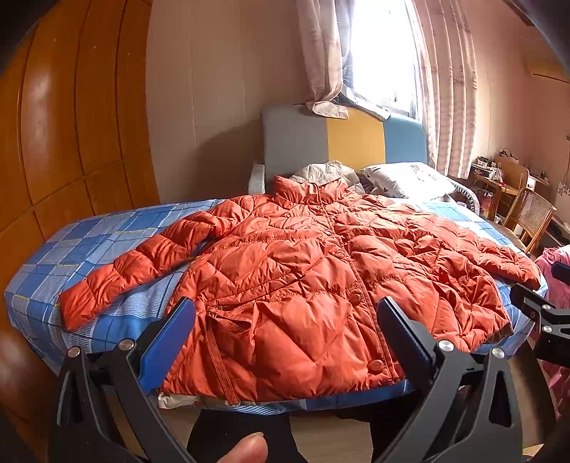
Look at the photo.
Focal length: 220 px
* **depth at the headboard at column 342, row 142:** 120.0 cm.
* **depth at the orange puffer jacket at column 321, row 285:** 30.4 cm.
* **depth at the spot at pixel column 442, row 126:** 117.3 cm.
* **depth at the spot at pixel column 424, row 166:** 105.1 cm.
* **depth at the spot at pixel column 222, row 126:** 140.8 cm.
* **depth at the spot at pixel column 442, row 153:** 128.1 cm.
